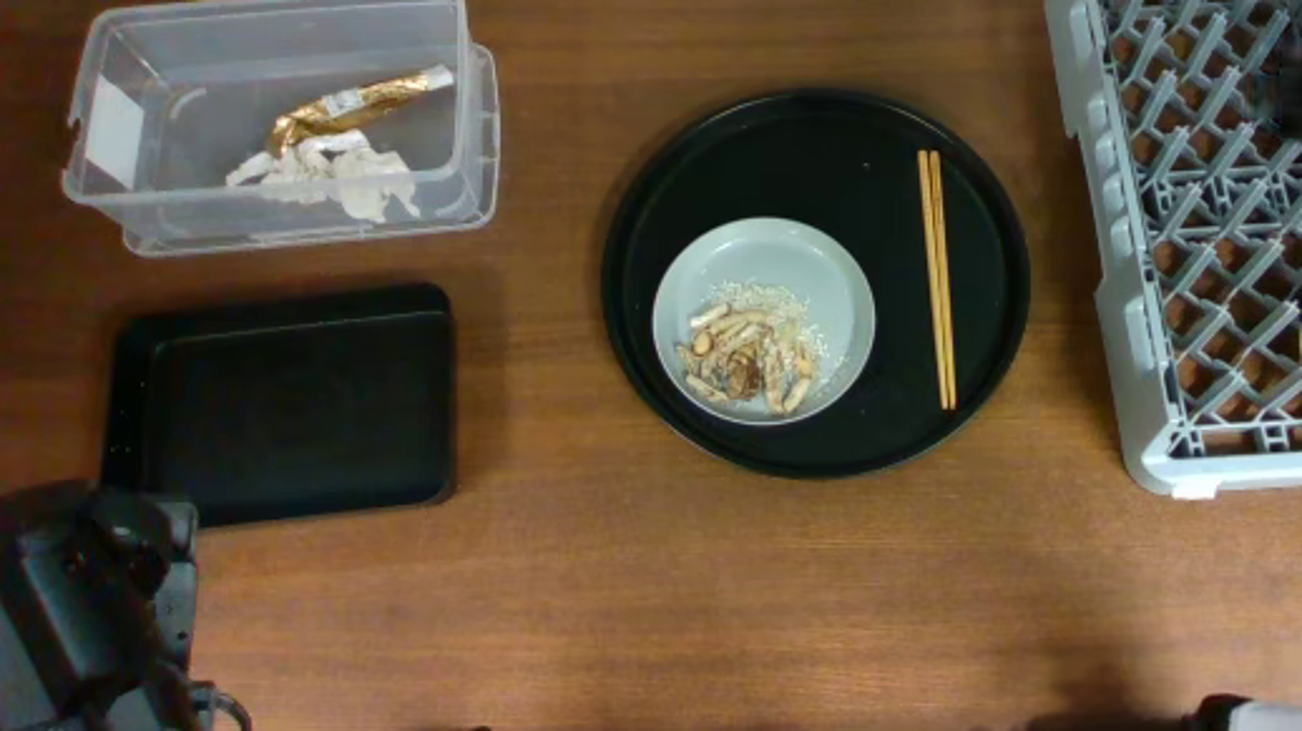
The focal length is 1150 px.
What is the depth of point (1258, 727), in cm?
65.6
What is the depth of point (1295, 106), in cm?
63.5
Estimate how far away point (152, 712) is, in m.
0.363
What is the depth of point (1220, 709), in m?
0.709
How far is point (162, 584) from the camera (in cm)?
45.8
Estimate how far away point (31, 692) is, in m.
0.328
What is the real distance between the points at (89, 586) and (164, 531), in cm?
13.3
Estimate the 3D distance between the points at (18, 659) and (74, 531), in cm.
3.9
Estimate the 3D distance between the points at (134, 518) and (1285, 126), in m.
0.597
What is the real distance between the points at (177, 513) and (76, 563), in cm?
13.6
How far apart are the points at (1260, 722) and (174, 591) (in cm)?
56.4
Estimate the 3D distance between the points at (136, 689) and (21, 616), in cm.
5.0
